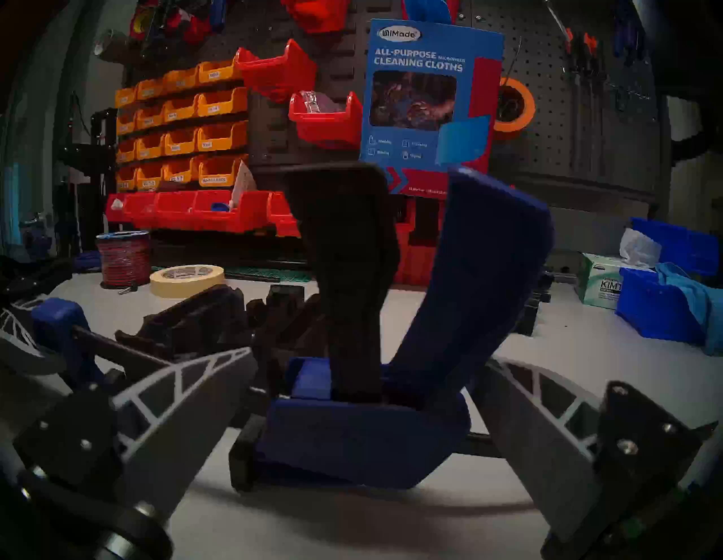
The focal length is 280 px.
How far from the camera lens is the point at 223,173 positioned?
0.613 m

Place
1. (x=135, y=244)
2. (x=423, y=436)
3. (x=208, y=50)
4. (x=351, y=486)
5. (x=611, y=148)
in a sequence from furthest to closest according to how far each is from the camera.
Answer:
1. (x=208, y=50)
2. (x=611, y=148)
3. (x=135, y=244)
4. (x=351, y=486)
5. (x=423, y=436)

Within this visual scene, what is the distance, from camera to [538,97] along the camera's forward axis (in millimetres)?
477

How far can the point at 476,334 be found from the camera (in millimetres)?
73

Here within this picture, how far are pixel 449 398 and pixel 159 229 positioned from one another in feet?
2.987

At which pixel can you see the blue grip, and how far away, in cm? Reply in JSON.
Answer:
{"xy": [489, 273], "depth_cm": 6.6}

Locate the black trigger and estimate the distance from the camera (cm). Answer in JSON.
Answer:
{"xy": [348, 273], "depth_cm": 7.9}

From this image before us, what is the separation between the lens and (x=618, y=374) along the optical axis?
0.226 meters

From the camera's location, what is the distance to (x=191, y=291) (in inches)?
15.36

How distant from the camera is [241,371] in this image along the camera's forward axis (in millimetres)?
92

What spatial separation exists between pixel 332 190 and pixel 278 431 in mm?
94

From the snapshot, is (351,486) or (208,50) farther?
(208,50)

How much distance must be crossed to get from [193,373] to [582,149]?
2.274 ft

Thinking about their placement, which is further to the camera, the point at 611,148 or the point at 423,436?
the point at 611,148

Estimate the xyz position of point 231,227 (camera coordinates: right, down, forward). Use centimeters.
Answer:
(-22.9, -9.2, 48.9)

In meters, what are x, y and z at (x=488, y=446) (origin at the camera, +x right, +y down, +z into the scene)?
(0.063, 0.081, 0.121)

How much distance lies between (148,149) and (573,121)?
944mm

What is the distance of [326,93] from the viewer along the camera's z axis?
0.552 metres

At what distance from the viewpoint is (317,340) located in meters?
0.197
